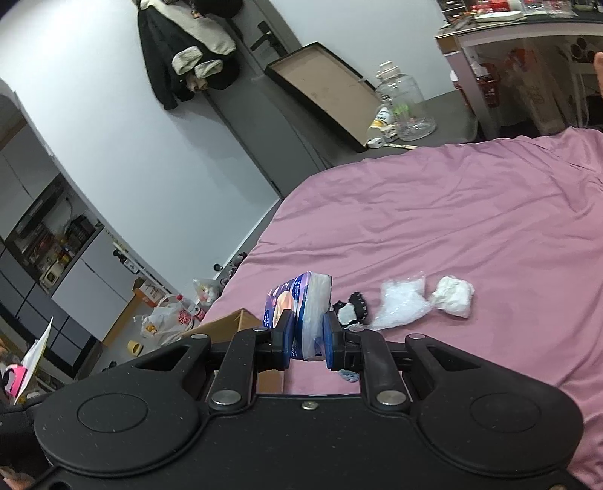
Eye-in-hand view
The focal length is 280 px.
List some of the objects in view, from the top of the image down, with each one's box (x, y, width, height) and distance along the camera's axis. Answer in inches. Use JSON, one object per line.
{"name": "black jacket", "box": [138, 6, 101, 104], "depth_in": 37.9}
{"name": "shallow brown box", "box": [265, 42, 116, 110], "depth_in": 34.2}
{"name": "clear plastic jar", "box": [376, 61, 60, 80], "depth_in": 24.8}
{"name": "red basket", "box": [453, 63, 47, 46], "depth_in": 21.3}
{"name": "white yellow bottle", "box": [367, 105, 27, 36], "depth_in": 32.1}
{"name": "white plastic bag", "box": [369, 275, 63, 55], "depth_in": 11.9}
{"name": "white crumpled tissue", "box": [430, 276, 44, 42], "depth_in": 10.5}
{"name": "cardboard box", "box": [133, 277, 32, 31], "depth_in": 66.5}
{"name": "clear plastic bag", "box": [193, 279, 30, 31], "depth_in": 54.7}
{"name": "black and white object", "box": [333, 292, 34, 35], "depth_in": 13.7}
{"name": "white plastic bag", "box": [134, 296, 60, 49], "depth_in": 54.0}
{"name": "cardboard box", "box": [183, 309, 101, 85], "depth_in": 15.2}

